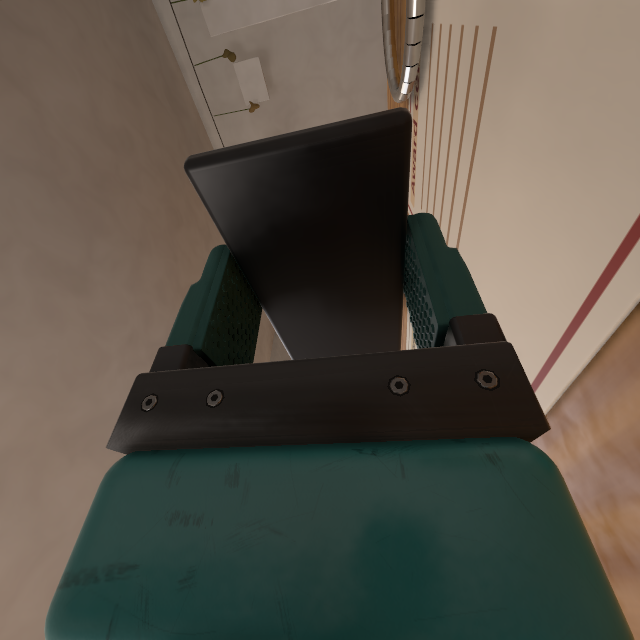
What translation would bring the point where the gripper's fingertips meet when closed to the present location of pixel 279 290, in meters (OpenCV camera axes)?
(-0.020, 0.012, 0.002)

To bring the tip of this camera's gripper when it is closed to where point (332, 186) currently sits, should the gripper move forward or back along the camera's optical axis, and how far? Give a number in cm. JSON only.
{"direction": "back", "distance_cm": 3.7}

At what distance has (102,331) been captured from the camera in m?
2.381

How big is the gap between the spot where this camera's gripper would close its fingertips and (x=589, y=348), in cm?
18.6

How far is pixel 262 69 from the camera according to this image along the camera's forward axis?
4.046 m

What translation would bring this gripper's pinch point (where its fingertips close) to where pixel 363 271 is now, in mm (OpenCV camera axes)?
(17, 4, -7)

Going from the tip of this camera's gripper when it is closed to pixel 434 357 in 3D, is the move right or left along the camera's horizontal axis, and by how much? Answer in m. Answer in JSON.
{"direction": "right", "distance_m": 0.024}

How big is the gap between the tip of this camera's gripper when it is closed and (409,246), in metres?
0.039

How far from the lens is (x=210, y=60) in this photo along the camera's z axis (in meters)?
3.650

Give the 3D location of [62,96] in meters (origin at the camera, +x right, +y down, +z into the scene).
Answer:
(-2.052, -1.781, 2.279)

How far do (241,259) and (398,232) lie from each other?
62mm

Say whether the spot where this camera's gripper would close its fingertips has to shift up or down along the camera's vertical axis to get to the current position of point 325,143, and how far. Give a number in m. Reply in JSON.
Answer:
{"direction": "up", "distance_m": 0.025}

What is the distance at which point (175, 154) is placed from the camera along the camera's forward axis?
370.0cm

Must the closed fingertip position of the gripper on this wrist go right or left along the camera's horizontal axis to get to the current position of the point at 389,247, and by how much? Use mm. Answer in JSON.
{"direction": "right", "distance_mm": 25}

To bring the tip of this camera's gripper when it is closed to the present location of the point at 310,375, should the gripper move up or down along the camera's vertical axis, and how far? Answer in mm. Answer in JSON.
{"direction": "down", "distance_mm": 38}

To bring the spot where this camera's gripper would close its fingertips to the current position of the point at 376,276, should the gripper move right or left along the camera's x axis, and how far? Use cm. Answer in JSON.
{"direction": "right", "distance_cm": 2.3}

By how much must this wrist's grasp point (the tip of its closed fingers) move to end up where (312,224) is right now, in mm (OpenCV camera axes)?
(-4, -9, -26)

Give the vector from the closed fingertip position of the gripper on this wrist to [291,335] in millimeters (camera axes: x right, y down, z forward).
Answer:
(-18, 34, 32)

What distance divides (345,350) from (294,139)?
0.118m

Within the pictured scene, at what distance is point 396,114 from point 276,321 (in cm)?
10.2
